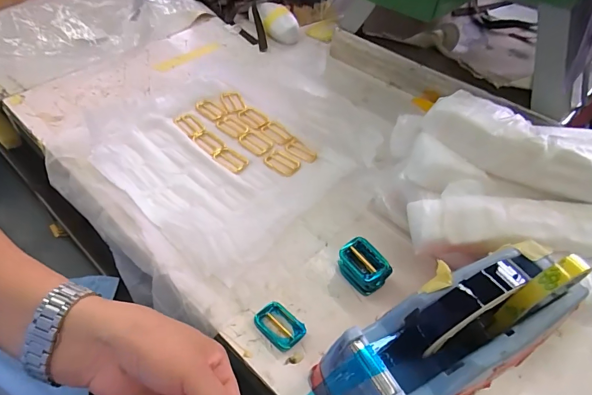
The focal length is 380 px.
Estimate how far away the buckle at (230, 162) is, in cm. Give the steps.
Edges: (214, 153), (242, 172)
Actual span ≈ 4.3 cm
Apparent span = √((242 − 214)² + (172 − 153)²) = 34 px
Distance from the camera = focal length × actual span / apparent span = 380 × 4.3 / 34 = 48.1 cm
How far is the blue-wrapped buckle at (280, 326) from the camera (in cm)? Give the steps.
Edges: (261, 308), (297, 344)
Actual span ≈ 4.6 cm
Apparent span = √((297 − 261)² + (344 − 308)²) = 51 px
Distance from the camera = focal length × actual span / apparent span = 380 × 4.6 / 51 = 34.3 cm
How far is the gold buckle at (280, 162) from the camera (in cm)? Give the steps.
Edges: (267, 156), (297, 171)
Actual span ≈ 4.5 cm
Apparent span = √((297 − 267)² + (171 − 156)²) = 34 px
Distance from the camera = focal length × actual span / apparent span = 380 × 4.5 / 34 = 50.3 cm
